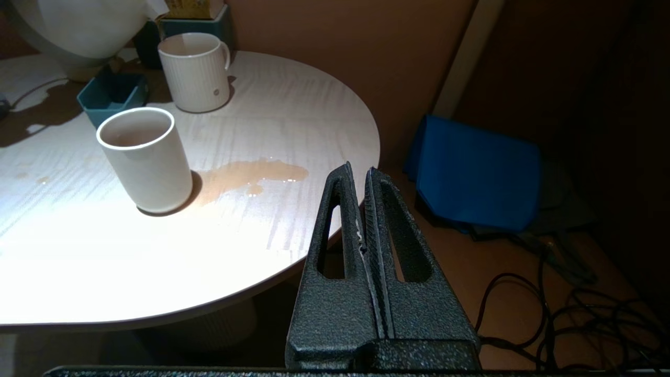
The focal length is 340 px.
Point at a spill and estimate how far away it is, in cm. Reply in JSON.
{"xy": [241, 174], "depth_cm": 43.9}
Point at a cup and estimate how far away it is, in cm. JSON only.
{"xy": [138, 135], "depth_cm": 37.1}
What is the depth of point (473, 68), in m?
0.764
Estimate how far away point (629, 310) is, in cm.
62.0
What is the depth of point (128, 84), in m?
0.558
